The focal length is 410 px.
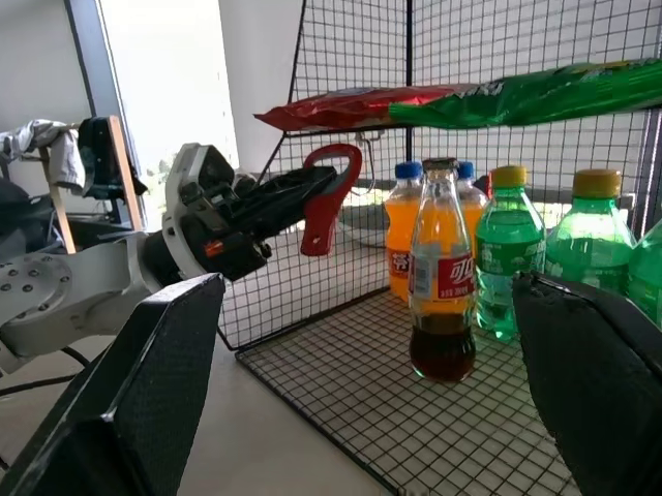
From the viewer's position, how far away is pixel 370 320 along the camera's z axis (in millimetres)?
439

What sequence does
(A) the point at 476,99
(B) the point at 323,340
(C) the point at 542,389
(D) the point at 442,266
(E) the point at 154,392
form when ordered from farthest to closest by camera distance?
(B) the point at 323,340 → (D) the point at 442,266 → (A) the point at 476,99 → (C) the point at 542,389 → (E) the point at 154,392

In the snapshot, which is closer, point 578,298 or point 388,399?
point 578,298

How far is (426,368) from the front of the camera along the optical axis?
0.335m

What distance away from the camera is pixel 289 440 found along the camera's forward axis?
28.5 centimetres

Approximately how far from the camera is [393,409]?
1.011 ft

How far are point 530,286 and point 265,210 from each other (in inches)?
7.71

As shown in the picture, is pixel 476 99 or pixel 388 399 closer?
pixel 476 99

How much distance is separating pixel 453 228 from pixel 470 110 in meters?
0.124

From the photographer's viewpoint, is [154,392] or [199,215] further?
[199,215]

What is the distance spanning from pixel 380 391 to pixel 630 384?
0.284 meters

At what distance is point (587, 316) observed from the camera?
0.236 feet

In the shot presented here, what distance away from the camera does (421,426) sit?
0.289 meters

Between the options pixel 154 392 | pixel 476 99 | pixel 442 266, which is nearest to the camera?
pixel 154 392

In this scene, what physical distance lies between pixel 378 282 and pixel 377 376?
0.629 ft

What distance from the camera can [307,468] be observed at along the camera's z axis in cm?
25.8

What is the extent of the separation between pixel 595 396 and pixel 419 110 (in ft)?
0.615

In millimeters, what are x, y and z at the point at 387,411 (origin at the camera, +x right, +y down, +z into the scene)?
(45, 124, 306)

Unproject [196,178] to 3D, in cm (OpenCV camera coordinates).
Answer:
(-8.3, -4.3, 25.8)

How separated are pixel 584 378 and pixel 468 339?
274mm

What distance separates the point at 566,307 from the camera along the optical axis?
7.8 centimetres

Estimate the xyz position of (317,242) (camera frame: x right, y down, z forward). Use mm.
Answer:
(-8, -3, 304)

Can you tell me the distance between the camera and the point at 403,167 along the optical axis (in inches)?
17.76
